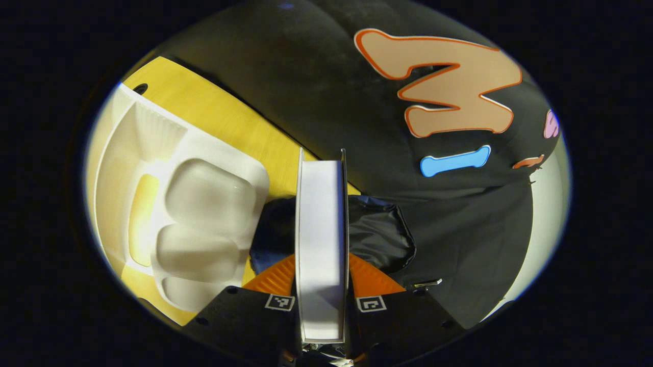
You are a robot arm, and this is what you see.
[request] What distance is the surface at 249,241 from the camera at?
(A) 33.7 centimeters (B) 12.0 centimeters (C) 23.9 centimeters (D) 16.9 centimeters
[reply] D
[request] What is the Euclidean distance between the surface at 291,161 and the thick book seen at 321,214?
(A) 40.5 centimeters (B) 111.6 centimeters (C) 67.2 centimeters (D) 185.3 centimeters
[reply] A
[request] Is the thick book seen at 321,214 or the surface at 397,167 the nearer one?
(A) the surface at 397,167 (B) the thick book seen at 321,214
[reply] B
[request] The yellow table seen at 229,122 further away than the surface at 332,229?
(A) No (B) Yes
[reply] B
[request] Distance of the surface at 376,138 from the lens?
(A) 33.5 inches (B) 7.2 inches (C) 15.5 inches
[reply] C
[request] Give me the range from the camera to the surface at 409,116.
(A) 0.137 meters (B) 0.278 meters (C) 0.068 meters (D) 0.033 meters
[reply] B
